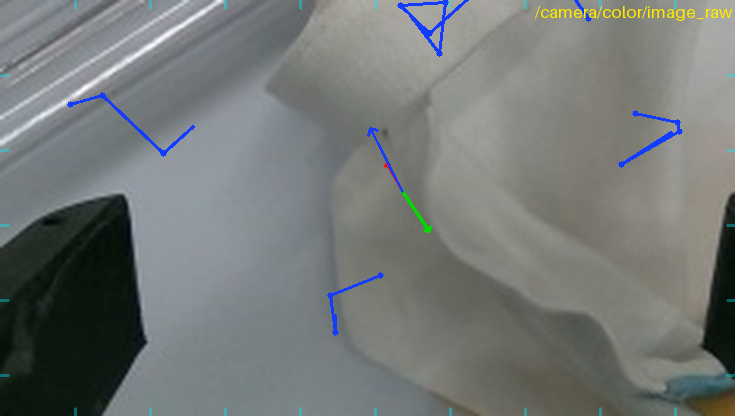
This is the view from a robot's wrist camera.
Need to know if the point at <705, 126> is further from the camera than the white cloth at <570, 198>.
yes

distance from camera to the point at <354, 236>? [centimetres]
20.5 centimetres, roughly.

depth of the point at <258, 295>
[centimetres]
Approximately 21.6 centimetres.

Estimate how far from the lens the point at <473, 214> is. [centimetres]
Estimated at 17.8 centimetres.

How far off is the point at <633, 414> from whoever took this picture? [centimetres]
The depth is 17.1 centimetres.

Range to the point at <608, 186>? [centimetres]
It's roughly 17.6 centimetres from the lens.

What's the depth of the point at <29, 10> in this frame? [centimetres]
19.9 centimetres or so.

